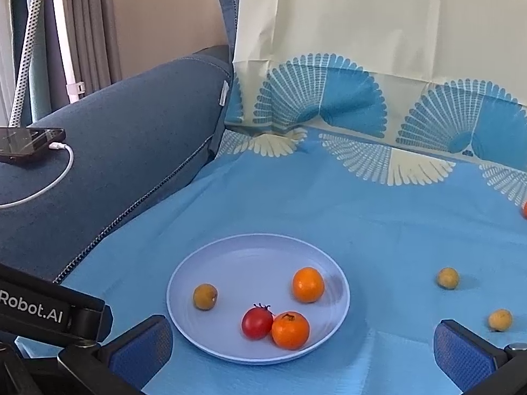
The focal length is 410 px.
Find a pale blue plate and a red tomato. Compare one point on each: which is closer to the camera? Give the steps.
Pale blue plate: pixel (228, 257), depth ≈ 48.4 cm
Red tomato: pixel (257, 322), depth ≈ 38.6 cm
Compare the depths: 38.6 < 48.4
Closer to the camera: red tomato
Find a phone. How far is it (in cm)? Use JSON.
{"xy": [13, 142], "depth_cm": 39.3}
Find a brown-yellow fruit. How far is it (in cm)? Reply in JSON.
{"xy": [204, 297], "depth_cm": 41.3}
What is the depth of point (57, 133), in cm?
40.8
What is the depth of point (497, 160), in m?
0.70
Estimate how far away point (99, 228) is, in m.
0.47
